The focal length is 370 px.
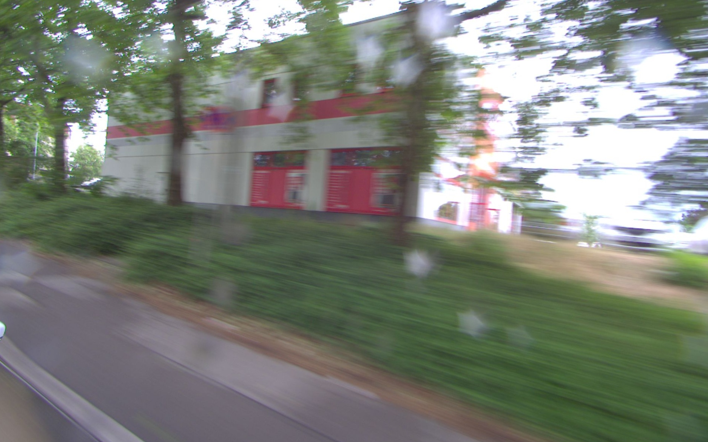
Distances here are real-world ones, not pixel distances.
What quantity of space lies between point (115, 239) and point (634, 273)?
11.8 m

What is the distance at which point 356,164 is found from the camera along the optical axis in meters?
15.7

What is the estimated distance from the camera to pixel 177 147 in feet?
33.9

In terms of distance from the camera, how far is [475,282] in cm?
559

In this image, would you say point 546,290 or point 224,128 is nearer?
point 546,290

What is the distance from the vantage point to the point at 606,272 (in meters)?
9.16

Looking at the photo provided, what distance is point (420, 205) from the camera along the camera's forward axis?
13.4 metres

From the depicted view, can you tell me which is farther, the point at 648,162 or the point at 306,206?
the point at 306,206

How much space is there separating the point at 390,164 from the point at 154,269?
7997 mm

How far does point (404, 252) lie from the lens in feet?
20.2

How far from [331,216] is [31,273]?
10407 mm

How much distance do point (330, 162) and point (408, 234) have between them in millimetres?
9879

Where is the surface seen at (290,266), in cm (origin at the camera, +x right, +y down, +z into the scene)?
(-93, 64, 542)

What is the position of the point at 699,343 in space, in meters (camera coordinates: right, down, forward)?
(3.39, 1.16, 3.63)

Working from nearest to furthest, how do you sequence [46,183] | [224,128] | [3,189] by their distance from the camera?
1. [224,128]
2. [3,189]
3. [46,183]

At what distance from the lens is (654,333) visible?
372 cm

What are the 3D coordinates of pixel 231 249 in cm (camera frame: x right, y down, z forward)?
(-212, 47, 643)

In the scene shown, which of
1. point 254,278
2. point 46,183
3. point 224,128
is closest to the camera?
point 254,278

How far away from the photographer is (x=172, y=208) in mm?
10150

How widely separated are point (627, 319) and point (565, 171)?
3.57m

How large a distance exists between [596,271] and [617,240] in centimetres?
140

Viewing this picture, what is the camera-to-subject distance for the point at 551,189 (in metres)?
7.82

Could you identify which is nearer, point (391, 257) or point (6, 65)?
point (391, 257)
